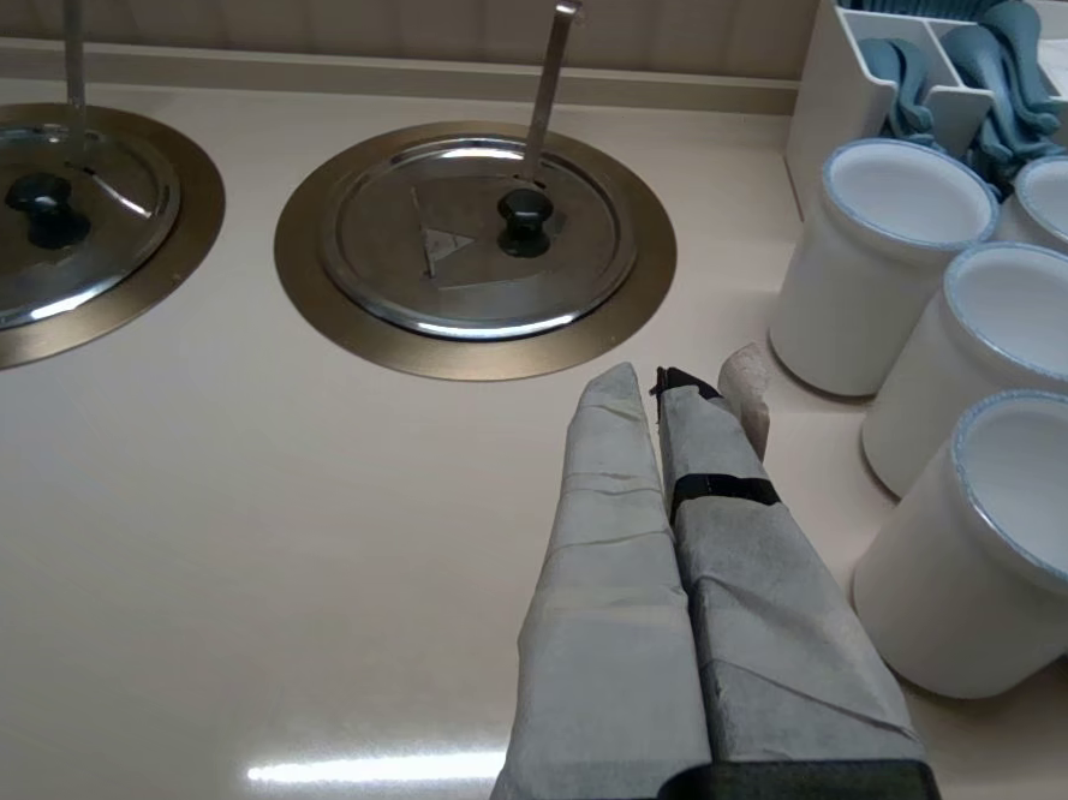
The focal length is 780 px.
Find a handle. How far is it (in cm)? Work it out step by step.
Pixel: (40, 192)
Edge pixels: (28, 175), (65, 246)
Apparent size = √((65 − 28)² + (246 − 175)²) = 80 px
Real size ≈ 5.6 cm
Depth = focal length × real size / apparent size = 780 × 5.6 / 80 = 54.6 cm
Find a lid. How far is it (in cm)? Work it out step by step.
Pixel: (477, 256)
Edge pixels: (321, 236), (631, 236)
Apparent size = 631 − 321 = 310 px
Real size ≈ 23.1 cm
Depth = focal length × real size / apparent size = 780 × 23.1 / 310 = 58.1 cm
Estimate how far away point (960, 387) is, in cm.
39.3
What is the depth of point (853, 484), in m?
0.49
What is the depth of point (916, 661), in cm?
38.9
